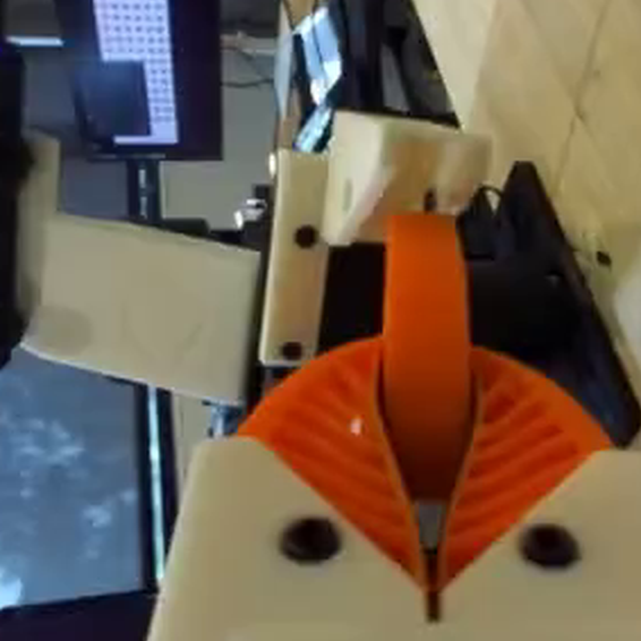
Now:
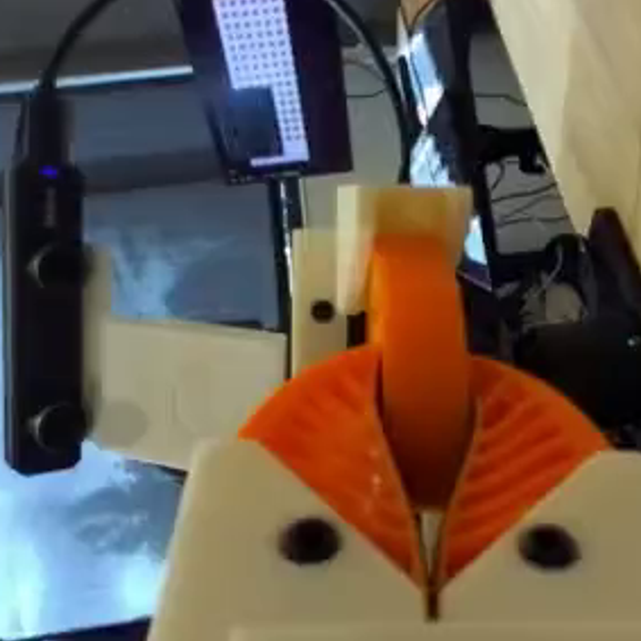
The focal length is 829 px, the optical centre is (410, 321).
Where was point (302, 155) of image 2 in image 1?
[170, 137]
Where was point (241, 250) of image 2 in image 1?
hidden
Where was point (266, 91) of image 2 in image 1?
[137, 67]
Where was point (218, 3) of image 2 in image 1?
out of view
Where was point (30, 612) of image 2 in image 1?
out of view
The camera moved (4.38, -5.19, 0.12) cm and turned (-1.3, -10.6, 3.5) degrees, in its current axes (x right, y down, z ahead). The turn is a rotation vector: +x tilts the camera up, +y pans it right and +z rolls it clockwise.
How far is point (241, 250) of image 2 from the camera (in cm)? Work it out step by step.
Same point in image 1: hidden, so can't triangulate
Depth ≈ 278.4 cm
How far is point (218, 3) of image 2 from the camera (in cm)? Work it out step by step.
Same point in image 1: out of view, so can't triangulate
Depth ≈ 175.1 cm
